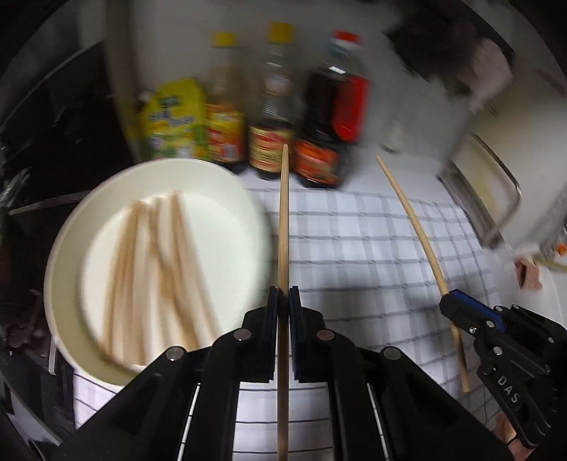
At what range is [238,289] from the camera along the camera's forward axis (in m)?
0.228

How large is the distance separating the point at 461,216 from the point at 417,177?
0.141 metres

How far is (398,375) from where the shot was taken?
0.052 m

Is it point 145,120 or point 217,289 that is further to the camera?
point 145,120

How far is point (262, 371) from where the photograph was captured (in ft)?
0.216

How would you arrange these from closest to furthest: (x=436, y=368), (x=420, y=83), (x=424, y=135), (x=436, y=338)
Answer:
(x=436, y=368), (x=436, y=338), (x=420, y=83), (x=424, y=135)

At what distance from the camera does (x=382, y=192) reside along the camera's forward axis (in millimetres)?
379

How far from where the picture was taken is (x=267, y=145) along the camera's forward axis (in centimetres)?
30.8

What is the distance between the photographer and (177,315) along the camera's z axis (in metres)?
0.201

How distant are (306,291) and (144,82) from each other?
436 mm

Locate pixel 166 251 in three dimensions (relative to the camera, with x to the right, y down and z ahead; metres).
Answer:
(-0.145, 0.016, 0.244)

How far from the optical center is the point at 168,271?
0.751 ft

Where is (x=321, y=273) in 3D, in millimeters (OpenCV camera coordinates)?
(49, 45, 272)

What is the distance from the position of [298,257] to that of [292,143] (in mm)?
177

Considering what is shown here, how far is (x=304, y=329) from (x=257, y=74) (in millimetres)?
302

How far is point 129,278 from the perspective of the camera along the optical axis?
0.708 ft

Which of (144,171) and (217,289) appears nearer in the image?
(217,289)
